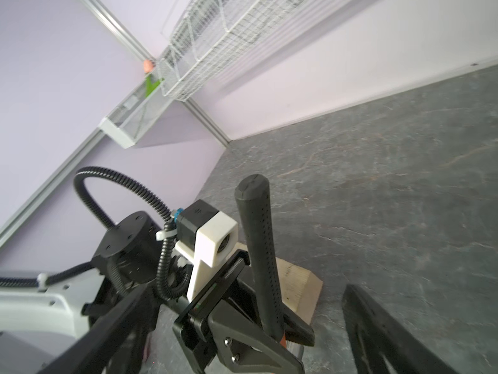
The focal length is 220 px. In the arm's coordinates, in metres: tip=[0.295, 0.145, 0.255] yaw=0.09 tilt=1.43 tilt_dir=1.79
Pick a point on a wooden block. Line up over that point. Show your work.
Wooden block: pixel (300, 283)
Where the gripper would land: below the image
Error right in the image ≈ -0.073 m
Error up in the image ≈ 0.115 m
Image right, in the arm's axes = (cos(yaw), sin(yaw)) = (cos(0.09), sin(0.09)) = (0.996, 0.090)
Image up, in the arm's axes = (-sin(yaw), cos(yaw)) = (-0.090, 0.996)
Move = error right × image right + error up × image up = -0.073 × (0.996, 0.090) + 0.115 × (-0.090, 0.996) = (-0.083, 0.108) m
New position = tip + move = (0.295, 0.145) + (-0.083, 0.108) = (0.212, 0.253) m
Length of the move = √((-0.083)² + 0.108²) = 0.136 m
Lined up already (within 0.02 m)? 0.136 ≥ 0.02, so no
